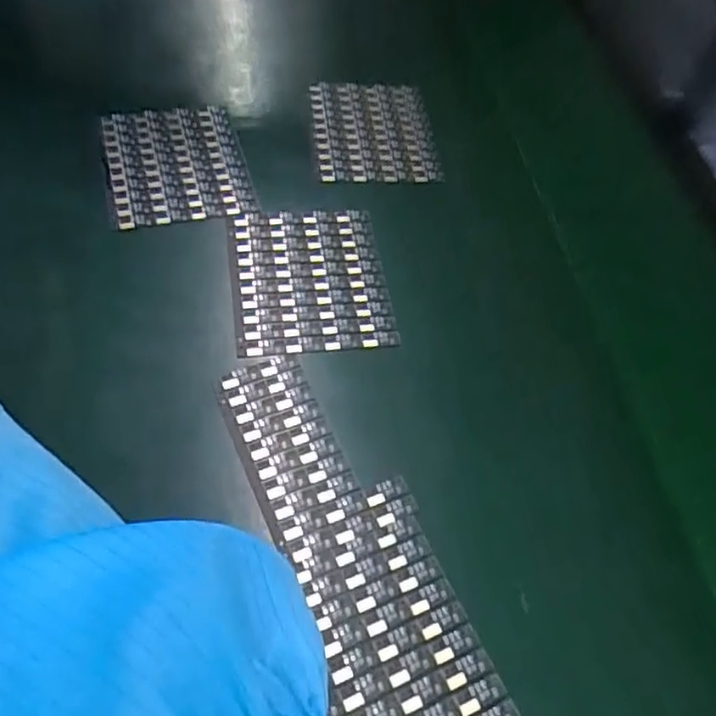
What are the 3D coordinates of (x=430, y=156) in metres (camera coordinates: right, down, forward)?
(0.048, -0.134, 0.446)

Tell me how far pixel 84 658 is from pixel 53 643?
0.034 feet

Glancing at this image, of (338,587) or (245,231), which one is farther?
(245,231)

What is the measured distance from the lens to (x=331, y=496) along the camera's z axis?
0.990 feet

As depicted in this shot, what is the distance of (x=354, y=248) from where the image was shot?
38.8 centimetres

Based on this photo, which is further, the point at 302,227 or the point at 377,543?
the point at 302,227

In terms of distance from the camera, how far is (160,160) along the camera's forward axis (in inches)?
16.39

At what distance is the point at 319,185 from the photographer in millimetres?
420

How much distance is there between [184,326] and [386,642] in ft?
0.589

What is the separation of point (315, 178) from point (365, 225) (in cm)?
5.0

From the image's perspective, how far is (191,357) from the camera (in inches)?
13.15

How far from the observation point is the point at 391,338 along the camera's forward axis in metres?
0.356

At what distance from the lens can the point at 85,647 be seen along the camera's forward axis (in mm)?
174

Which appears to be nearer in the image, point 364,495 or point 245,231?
point 364,495

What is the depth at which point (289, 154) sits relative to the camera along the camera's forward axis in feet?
1.502

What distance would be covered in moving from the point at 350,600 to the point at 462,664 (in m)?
0.051

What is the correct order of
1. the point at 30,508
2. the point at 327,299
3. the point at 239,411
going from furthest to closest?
the point at 327,299 → the point at 239,411 → the point at 30,508

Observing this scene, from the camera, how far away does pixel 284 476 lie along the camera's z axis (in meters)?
0.304

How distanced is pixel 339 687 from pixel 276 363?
5.97 inches

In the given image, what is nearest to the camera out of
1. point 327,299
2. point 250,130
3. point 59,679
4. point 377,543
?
point 59,679

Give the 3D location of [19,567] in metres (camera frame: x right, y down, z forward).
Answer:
(-0.095, 0.059, 0.189)

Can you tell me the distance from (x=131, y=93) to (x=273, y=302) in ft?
1.108

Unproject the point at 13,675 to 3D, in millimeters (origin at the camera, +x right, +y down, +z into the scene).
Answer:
(-89, 82, 174)
